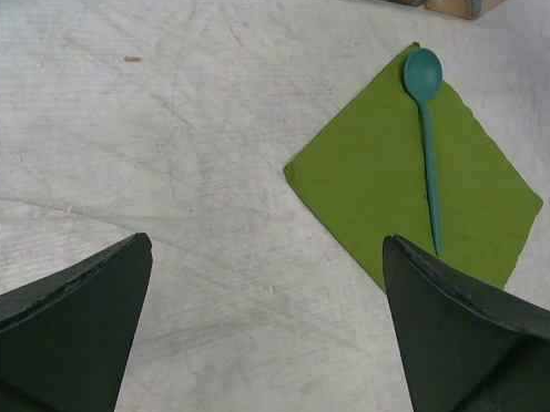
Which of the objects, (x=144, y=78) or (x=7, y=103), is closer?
(x=7, y=103)

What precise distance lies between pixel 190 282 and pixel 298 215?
3.42 inches

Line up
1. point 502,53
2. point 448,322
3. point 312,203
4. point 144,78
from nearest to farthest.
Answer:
point 448,322 → point 144,78 → point 312,203 → point 502,53

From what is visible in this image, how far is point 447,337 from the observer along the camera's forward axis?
92 millimetres

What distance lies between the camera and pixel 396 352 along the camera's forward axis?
1.002ft

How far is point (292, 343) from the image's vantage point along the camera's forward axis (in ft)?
0.901

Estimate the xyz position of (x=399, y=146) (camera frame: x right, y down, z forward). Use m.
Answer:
(0.102, -0.048, 0.352)

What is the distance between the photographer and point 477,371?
7.7 centimetres

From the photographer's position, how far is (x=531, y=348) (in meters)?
0.060

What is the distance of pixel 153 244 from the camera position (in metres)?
0.253

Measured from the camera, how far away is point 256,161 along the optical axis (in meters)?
0.295

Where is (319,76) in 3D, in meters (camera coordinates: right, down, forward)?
(0.035, -0.101, 0.337)

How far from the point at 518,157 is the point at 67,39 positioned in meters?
0.401

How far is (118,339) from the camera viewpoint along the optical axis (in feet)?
0.400

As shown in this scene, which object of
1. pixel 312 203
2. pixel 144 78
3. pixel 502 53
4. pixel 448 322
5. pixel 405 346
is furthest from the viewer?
pixel 502 53

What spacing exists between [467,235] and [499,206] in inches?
2.16

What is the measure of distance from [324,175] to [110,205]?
0.479 feet

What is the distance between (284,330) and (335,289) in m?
0.047

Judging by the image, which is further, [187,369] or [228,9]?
[228,9]

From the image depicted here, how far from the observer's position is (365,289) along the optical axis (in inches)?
12.10

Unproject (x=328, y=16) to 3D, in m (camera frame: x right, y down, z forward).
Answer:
(0.045, -0.158, 0.356)

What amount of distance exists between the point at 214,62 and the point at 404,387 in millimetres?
260

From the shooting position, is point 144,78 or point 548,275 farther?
point 548,275
